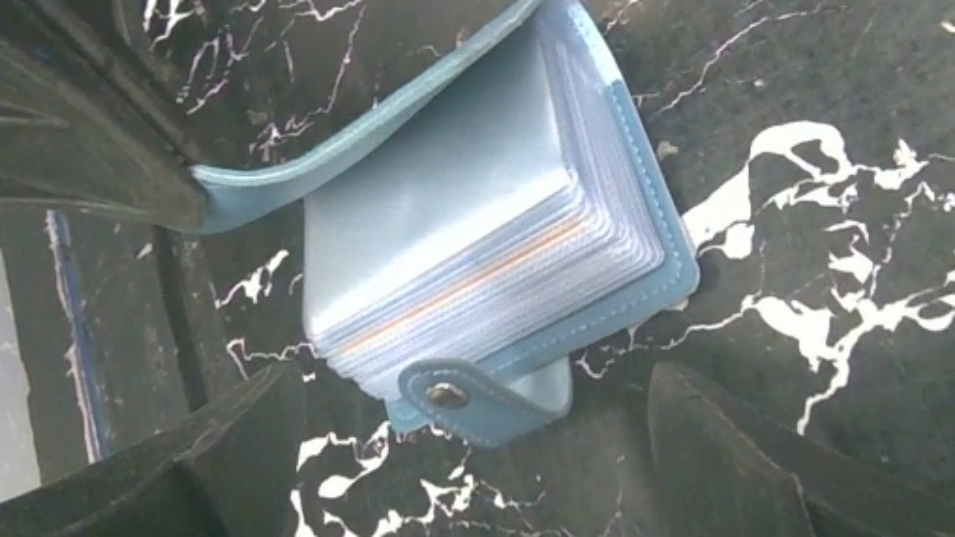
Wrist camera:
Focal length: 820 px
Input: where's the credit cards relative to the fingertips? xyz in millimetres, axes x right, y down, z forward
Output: (9, -21, 25)
